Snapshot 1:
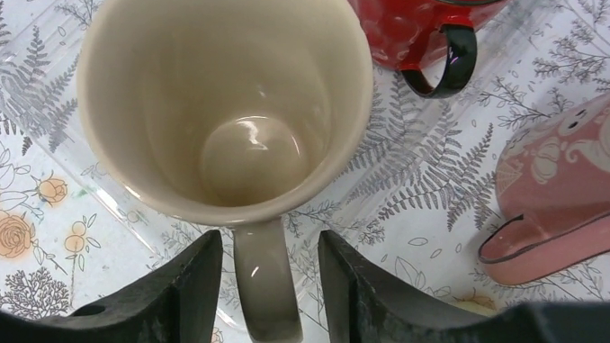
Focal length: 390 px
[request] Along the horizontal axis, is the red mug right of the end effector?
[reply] yep
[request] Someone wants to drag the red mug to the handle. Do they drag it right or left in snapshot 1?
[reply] left
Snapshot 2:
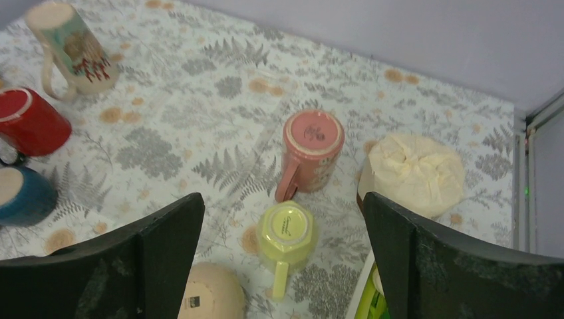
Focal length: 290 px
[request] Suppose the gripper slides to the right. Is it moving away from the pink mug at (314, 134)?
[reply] nope
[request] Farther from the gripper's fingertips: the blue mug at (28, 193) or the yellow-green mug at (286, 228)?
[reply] the blue mug
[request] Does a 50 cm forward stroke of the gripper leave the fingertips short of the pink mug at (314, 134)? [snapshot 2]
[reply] nope
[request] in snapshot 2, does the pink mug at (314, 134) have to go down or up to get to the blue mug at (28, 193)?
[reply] down
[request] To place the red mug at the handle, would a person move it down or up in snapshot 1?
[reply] down
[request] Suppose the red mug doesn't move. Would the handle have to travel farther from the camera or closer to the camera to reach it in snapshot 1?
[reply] farther
